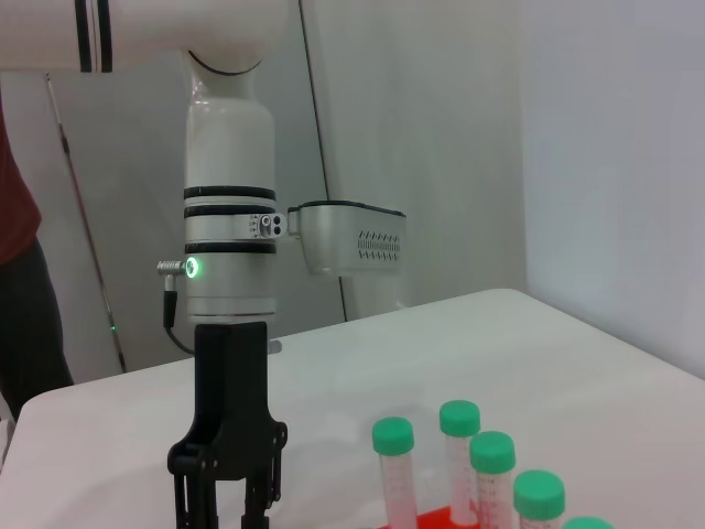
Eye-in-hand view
(1) Give your best guess for how wide the ribbed green cap seen at <492, 456> is.
Solution: 1.8 centimeters.
